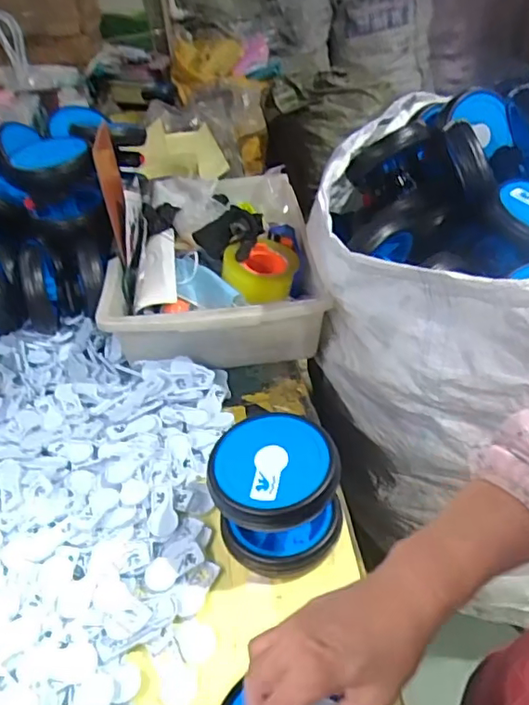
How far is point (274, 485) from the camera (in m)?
0.54
